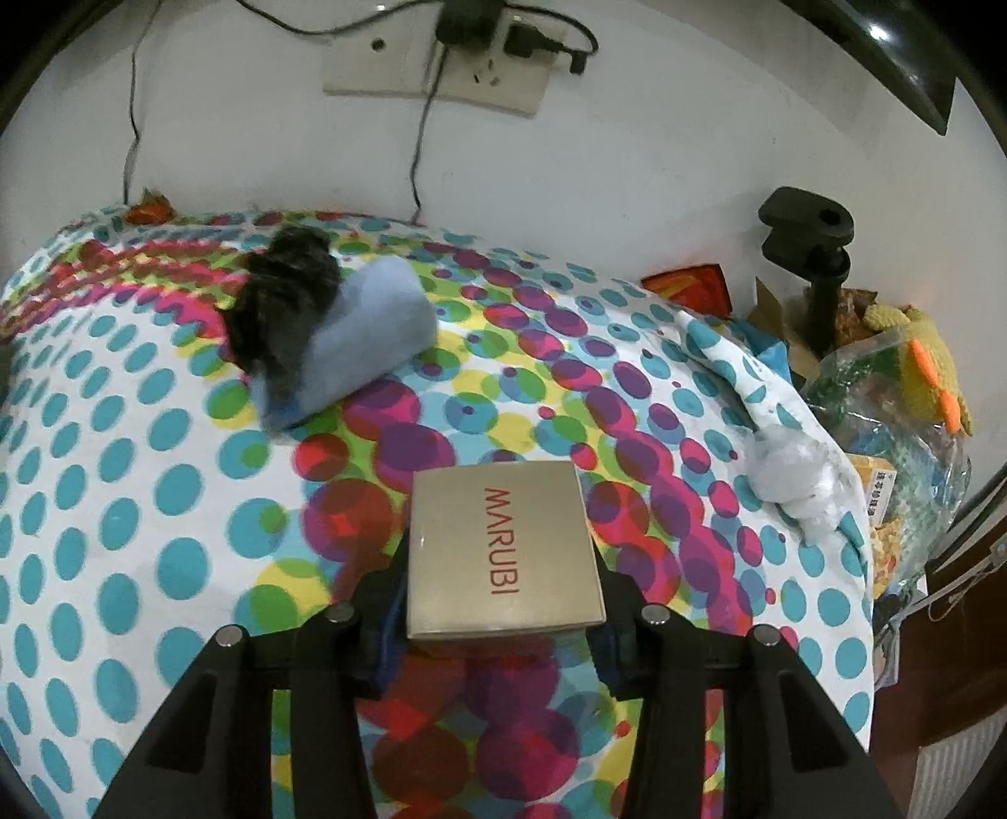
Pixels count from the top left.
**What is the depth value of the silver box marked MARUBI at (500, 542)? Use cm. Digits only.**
8.6

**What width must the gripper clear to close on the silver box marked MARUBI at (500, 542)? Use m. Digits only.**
0.043

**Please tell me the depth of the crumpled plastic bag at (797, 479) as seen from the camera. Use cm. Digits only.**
15.9

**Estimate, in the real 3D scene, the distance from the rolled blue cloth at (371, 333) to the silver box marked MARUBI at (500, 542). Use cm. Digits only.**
10.4

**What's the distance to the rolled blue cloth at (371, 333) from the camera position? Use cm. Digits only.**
14.8

